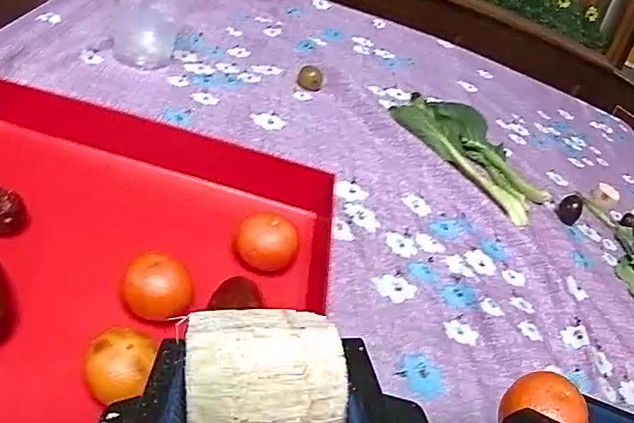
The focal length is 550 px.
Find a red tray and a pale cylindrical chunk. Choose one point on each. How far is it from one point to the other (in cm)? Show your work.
Red tray: at (112, 186), depth ≈ 32.0 cm
Pale cylindrical chunk: at (267, 389), depth ≈ 9.7 cm
Offset across the image ≈ 10.2 cm
Depth offset = 32.0 - 9.7 = 22.3 cm
Total distance = √(offset across the image² + depth offset²) = √(10.2² + 22.3²) = 24.5 cm
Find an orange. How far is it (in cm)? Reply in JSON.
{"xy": [546, 392], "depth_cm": 16.3}
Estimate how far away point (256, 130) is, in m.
0.418
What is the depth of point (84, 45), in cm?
45.5
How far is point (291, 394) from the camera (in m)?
0.098
